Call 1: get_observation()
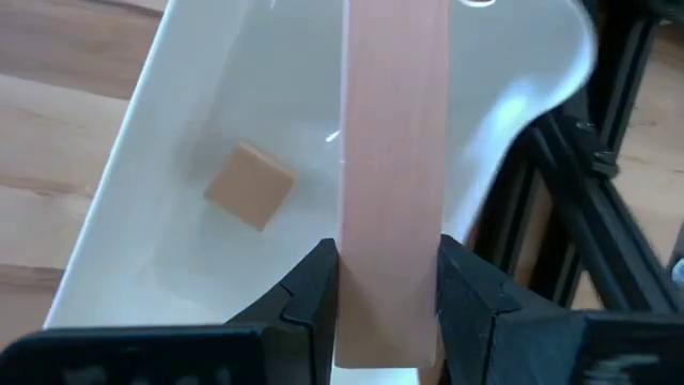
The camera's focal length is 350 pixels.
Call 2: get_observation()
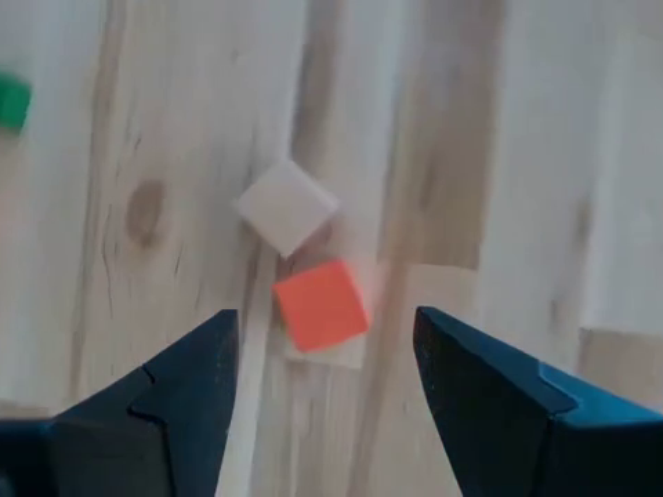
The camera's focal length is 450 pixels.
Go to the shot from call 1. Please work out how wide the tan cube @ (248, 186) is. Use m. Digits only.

0.031

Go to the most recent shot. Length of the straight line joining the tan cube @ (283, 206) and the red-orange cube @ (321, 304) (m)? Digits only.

0.041

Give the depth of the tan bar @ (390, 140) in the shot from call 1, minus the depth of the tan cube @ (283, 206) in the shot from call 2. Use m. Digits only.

-0.077

